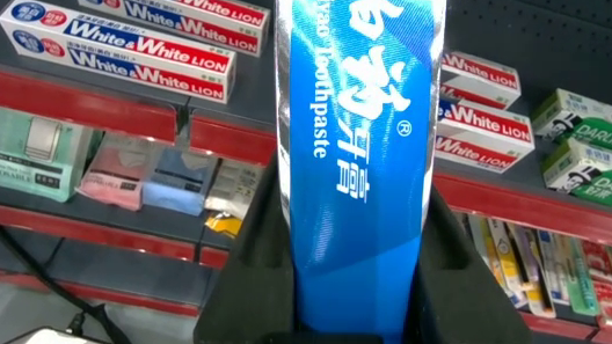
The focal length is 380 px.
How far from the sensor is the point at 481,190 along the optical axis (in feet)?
1.392

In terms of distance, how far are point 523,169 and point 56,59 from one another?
1.704ft

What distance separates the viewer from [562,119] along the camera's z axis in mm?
456

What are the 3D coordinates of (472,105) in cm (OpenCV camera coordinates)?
(17.2, -6.9, 39.8)

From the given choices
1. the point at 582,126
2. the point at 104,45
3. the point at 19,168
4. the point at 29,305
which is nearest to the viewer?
the point at 104,45

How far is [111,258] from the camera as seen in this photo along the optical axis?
3.562ft

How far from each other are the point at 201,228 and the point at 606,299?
0.901m

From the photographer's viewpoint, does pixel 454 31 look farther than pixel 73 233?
No

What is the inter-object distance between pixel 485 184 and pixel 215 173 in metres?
0.534

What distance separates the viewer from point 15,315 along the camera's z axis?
1048mm

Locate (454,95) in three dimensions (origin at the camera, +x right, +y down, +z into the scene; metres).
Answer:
(0.174, -0.090, 0.448)

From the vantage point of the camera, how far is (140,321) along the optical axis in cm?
109.7

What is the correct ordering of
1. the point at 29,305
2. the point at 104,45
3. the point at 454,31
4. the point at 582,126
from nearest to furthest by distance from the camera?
1. the point at 104,45
2. the point at 582,126
3. the point at 454,31
4. the point at 29,305

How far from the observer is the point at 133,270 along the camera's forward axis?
1.081 m

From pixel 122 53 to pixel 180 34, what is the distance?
9.6 cm

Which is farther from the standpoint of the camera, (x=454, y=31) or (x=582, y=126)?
(x=454, y=31)

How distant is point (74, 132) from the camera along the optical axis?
70.8 cm

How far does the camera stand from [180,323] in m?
1.111

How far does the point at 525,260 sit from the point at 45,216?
0.988 meters

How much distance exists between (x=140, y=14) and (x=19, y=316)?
1036 mm

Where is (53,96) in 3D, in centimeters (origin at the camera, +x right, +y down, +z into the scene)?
(-25.6, -7.6, 38.5)

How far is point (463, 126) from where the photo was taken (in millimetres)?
383

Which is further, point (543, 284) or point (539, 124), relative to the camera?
point (543, 284)
